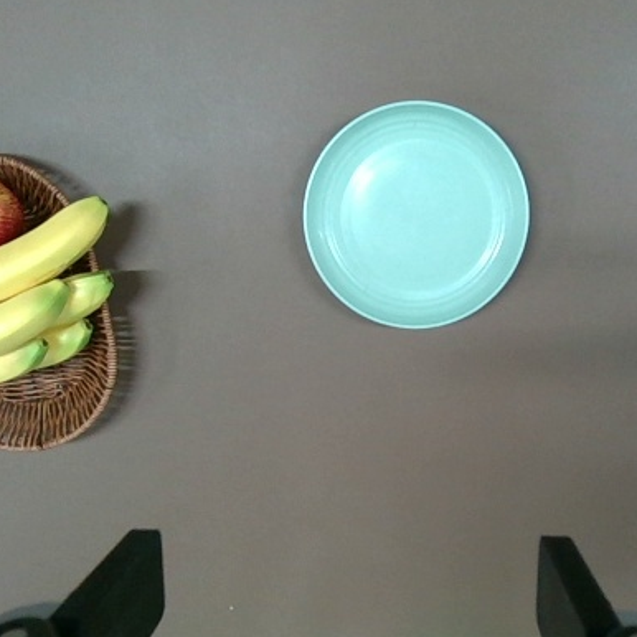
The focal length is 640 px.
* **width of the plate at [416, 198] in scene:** 20 centimeters
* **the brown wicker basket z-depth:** 62 centimeters
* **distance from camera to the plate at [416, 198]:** 58 centimeters
